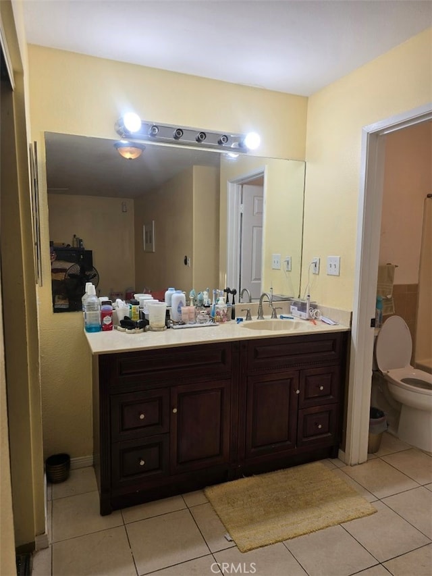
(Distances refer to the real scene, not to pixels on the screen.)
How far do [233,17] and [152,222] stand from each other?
1.14 m

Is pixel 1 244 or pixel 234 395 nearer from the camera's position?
pixel 1 244

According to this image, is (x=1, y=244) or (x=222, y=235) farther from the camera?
(x=222, y=235)

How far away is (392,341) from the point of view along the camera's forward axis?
9.09ft

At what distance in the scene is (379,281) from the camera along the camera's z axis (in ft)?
9.09

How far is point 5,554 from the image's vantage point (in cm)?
92

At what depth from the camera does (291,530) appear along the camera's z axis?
175cm

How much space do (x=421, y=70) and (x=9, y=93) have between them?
1.82 m

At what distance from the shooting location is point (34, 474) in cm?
160

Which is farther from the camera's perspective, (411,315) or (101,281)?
(411,315)

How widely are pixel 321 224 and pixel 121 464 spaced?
1844 mm

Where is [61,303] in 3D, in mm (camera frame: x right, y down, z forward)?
(-862, 87, 2107)

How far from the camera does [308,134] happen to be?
2.58 meters

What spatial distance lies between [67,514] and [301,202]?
7.57 ft

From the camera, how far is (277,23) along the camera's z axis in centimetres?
171

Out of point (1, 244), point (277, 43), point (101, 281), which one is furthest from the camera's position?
point (101, 281)

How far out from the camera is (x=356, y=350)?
2.25 meters

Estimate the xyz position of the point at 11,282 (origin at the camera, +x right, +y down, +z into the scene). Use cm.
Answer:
(-80, -2, 147)

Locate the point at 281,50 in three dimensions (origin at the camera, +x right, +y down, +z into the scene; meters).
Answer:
(0.34, -1.22, 1.95)

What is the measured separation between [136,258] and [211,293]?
0.55m

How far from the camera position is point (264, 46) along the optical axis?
190cm

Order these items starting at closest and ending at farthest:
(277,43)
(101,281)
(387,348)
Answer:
(277,43) → (101,281) → (387,348)

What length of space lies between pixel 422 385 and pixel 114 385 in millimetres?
2131
